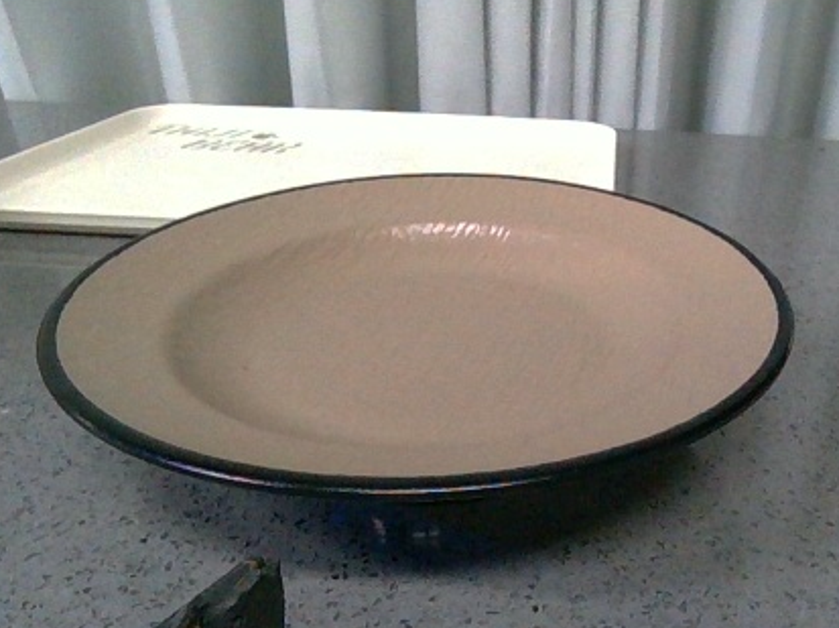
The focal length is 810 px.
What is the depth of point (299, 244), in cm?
31.3
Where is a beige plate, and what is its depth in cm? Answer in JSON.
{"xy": [421, 338], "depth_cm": 29.2}
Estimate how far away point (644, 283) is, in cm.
29.3
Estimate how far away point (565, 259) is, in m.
0.322
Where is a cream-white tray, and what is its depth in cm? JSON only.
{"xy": [155, 165], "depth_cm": 55.5}
